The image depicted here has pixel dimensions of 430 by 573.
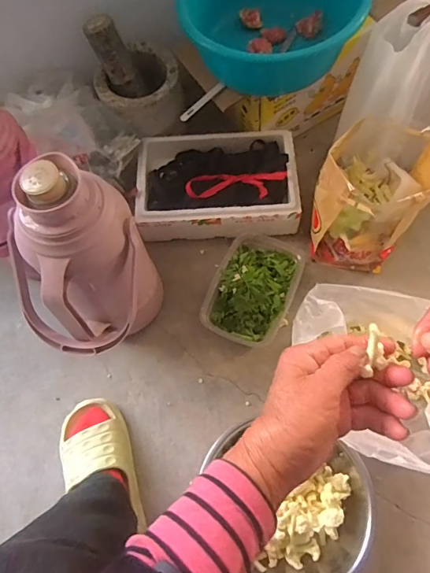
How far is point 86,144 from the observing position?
85.7 centimetres

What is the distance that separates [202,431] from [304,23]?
0.761 metres

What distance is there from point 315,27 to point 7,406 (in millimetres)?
885

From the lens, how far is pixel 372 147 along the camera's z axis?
79.7 centimetres

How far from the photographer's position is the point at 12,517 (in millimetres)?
713

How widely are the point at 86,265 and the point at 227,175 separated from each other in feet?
1.332

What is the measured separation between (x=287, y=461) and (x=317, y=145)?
81.2 centimetres

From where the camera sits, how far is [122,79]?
83.8 cm

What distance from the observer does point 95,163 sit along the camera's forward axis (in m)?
0.856

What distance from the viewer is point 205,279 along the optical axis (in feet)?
2.828

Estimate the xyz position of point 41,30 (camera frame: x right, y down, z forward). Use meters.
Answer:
(-0.342, -0.506, 0.874)

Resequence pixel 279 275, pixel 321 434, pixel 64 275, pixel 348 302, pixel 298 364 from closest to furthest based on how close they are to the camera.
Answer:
pixel 321 434
pixel 298 364
pixel 64 275
pixel 348 302
pixel 279 275

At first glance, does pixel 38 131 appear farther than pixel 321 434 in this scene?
Yes

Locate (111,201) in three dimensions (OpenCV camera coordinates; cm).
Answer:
(-13.0, -10.7, 55.8)

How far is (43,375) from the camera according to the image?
81.0 centimetres

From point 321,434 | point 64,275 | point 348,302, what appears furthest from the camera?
point 348,302

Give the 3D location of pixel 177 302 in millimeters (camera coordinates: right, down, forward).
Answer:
(-72, 31, 856)

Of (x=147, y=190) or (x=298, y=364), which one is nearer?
(x=298, y=364)

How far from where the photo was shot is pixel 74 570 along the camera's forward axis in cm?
30.4

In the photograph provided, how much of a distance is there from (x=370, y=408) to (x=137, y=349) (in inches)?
21.51

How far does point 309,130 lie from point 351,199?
1.148 ft

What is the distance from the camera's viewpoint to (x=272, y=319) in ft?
2.569

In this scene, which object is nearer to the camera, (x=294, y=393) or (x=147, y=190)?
(x=294, y=393)
